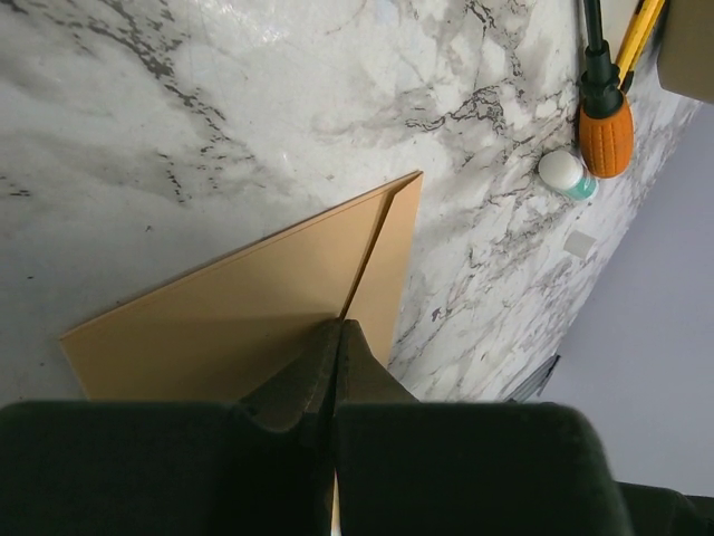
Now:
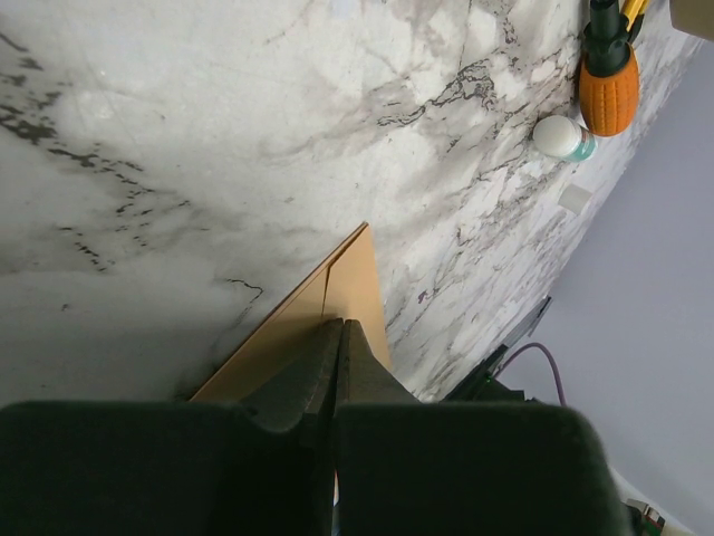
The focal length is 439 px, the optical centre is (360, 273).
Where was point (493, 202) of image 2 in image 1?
[503, 230]
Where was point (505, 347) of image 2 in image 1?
[514, 401]
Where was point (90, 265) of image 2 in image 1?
[174, 194]
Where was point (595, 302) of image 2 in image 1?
[604, 360]
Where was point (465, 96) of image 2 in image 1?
[479, 116]
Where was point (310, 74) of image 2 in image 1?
[356, 67]
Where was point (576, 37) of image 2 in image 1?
[574, 83]
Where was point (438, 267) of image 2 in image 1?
[452, 286]
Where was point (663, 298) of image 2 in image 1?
[673, 358]
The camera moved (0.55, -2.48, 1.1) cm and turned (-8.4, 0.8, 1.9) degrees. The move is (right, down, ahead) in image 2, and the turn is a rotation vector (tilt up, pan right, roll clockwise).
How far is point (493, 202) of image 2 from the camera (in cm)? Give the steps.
Same point in image 1: (503, 230)
Lens distortion: small
Corrected for the turn = (503, 230) rotated by (8.4, -0.8, -1.9) degrees = (497, 159)
Shift in y = 159 - 202 = -43 px
Pixels from centre = 159 - 273 = -114 px
Depth = (focal length * move down - pixels from centre * move ahead) / shift = (439 * (-2.48) - (-114) * 1.1) / (-43) = (-1088.72 - (-125.4)) / (-43) = -963.32 / (-43) = 22.4 cm
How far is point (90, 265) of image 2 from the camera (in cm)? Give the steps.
Same point in image 1: (174, 194)
Lens distortion: small
Corrected for the turn = (174, 194) rotated by (8.4, -0.8, -1.9) degrees = (156, 131)
Shift in y = 131 - 265 = -134 px
Pixels from centre = 131 - 273 = -142 px
Depth = (focal length * move down - pixels from centre * move ahead) / shift = (439 * (-2.48) - (-142) * 1.1) / (-134) = (-1088.72 - (-156.2)) / (-134) = -932.52 / (-134) = 7.0 cm
